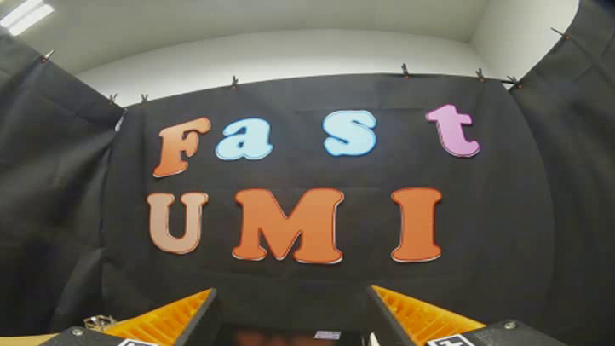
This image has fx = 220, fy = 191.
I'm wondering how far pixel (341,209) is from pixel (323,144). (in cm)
30.1

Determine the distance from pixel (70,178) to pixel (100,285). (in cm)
64.6

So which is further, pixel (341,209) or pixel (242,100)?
pixel (242,100)

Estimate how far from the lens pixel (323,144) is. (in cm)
99.5

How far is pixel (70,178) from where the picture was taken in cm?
58.2

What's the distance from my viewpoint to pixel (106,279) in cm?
66.8

